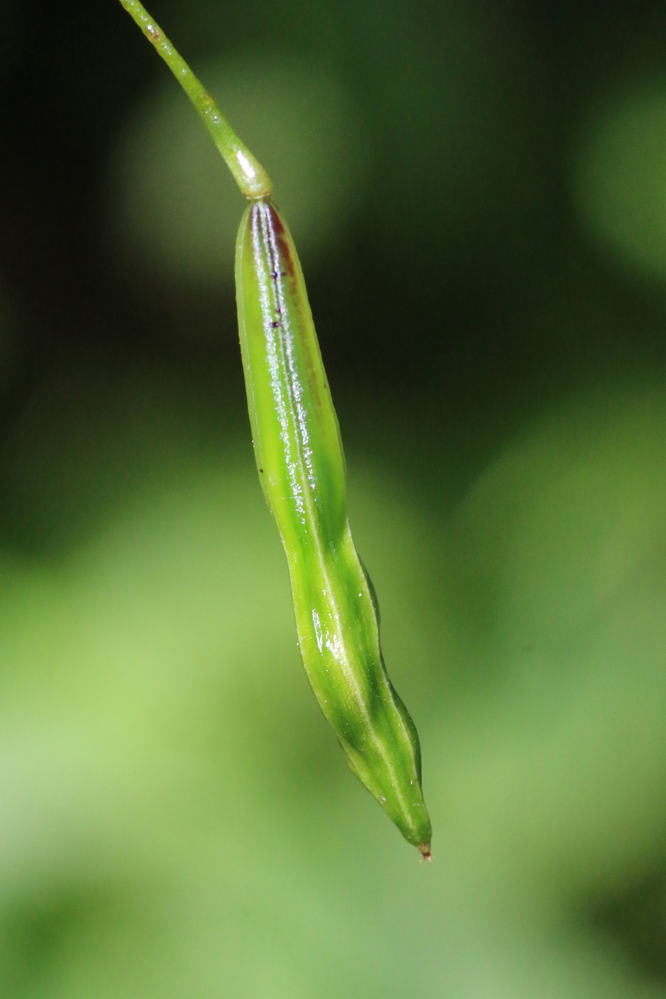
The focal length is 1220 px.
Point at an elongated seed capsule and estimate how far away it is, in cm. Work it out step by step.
Position in the image: (321, 518)
Endpoints: (251, 204), (425, 853)
Size in the image = sqrt((425 - 251)^2 + (853 - 204)^2) = 672 px
Real size ≈ 2.1 cm
Distance from the camera = focal length * real size / size in the image = 1220 * 2.1 / 672 = 3.8 cm
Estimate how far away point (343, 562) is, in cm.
3.9
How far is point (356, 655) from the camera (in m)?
0.038
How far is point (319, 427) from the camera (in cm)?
3.8
